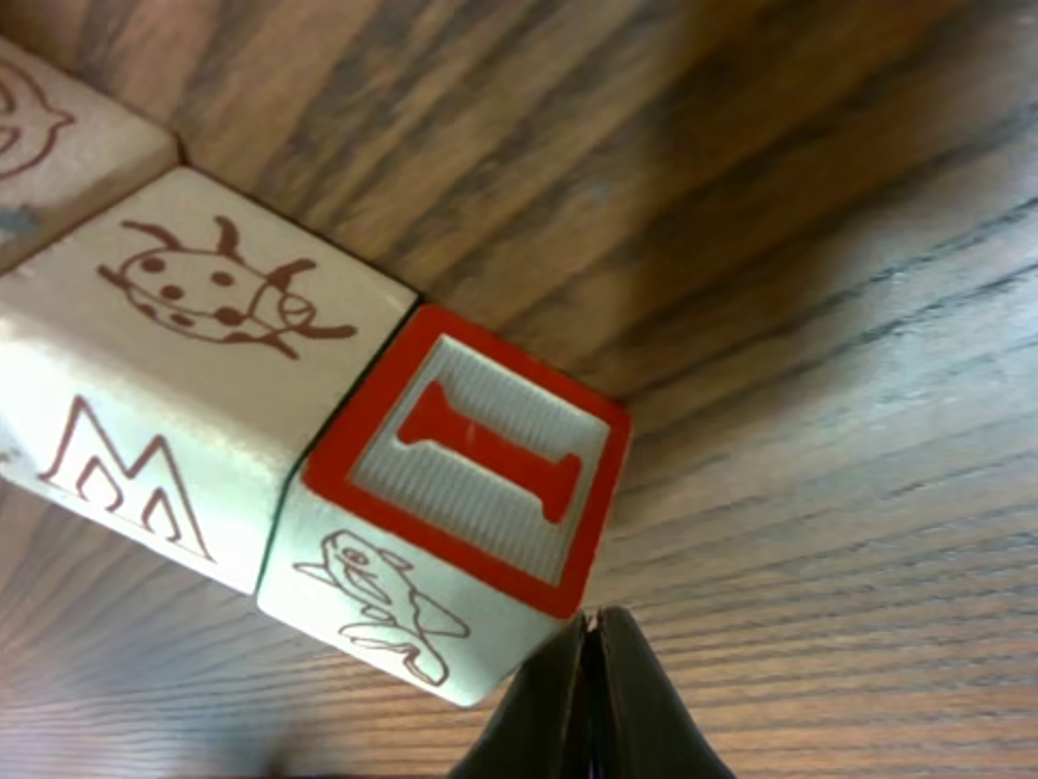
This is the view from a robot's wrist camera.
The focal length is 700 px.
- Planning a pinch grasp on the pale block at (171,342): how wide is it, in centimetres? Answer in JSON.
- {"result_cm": 3.1}
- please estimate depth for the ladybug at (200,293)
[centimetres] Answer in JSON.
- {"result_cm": 7.2}
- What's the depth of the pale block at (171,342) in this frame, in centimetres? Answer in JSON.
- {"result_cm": 6.7}
